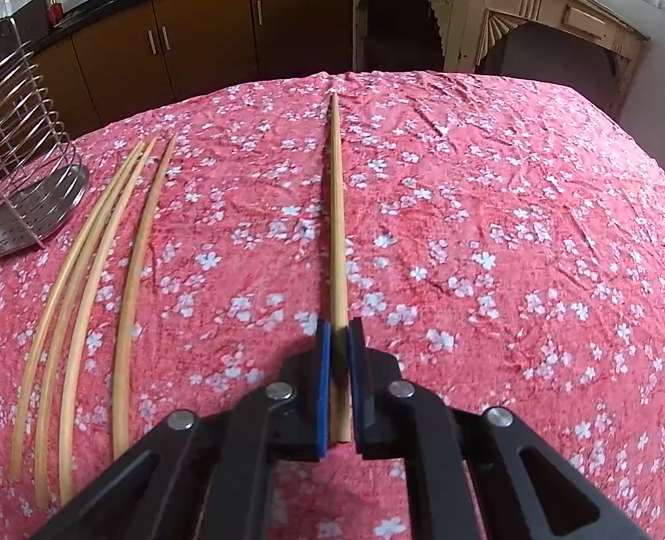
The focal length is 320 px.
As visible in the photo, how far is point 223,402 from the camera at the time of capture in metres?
0.114

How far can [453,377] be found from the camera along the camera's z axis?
11.9 cm

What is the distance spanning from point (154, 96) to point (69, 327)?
1.324 meters

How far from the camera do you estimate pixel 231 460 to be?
0.055 metres

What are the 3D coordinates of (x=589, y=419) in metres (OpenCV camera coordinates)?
(0.118, 0.072, 0.099)

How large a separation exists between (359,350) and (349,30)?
1.384 metres

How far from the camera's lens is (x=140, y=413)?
0.356 ft

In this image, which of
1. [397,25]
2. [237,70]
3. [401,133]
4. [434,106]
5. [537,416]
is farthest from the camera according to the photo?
[237,70]

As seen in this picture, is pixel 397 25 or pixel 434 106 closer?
pixel 434 106

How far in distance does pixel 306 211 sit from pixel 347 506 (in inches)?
5.70

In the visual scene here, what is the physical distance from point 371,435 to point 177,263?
13.1 centimetres

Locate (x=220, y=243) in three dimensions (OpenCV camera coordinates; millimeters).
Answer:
(-59, -13, 160)

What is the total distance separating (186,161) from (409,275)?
0.171 meters

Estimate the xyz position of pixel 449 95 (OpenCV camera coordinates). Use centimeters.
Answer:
(11.5, -17.1, 26.5)

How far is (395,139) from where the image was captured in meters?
0.215

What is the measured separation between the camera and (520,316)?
0.438 feet

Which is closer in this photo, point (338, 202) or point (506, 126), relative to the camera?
point (338, 202)

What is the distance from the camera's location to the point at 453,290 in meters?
0.143

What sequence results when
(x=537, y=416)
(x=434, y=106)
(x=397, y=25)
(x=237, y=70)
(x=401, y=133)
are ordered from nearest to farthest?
(x=537, y=416) → (x=401, y=133) → (x=434, y=106) → (x=397, y=25) → (x=237, y=70)

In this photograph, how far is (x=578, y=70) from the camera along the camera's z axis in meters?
0.722

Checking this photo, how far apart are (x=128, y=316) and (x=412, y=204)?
0.536 feet

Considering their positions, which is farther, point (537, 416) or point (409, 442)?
point (537, 416)

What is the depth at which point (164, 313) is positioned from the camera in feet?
0.449
